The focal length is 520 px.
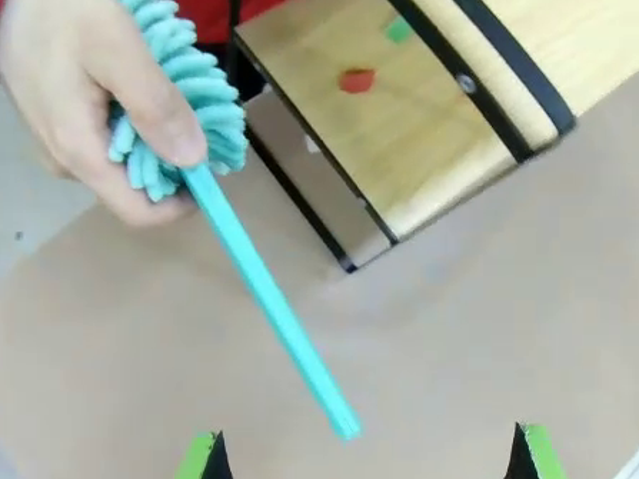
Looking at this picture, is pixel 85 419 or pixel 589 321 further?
pixel 589 321

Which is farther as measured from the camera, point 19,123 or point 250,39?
point 19,123

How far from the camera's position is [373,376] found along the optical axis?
49.5cm

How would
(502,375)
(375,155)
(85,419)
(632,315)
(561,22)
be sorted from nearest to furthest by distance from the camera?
(561,22), (375,155), (85,419), (502,375), (632,315)

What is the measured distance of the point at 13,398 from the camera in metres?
0.437

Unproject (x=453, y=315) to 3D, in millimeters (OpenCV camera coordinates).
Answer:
(139, 77, 520)

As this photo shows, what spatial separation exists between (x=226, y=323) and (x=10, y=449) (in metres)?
0.262

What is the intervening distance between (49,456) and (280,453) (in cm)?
23.4

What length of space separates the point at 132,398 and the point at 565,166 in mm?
548

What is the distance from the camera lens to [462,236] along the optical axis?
21.20 inches

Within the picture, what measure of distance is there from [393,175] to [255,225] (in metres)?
0.186

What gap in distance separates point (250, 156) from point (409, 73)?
0.200m

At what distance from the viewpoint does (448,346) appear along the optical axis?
1.683 ft

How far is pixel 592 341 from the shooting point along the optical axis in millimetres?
540

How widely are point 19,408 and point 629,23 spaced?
57.1 cm

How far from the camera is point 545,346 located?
529 millimetres

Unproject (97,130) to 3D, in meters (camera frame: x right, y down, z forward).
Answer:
(-0.090, -0.045, 0.196)

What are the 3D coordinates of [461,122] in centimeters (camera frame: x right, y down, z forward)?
(10.7, -9.1, 38.2)

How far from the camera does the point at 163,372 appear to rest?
0.466 meters

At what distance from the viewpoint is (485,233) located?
0.544 meters

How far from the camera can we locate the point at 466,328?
20.44 inches

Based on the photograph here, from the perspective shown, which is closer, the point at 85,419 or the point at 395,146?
the point at 395,146

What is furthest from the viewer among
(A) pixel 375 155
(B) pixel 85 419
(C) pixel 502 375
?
(C) pixel 502 375
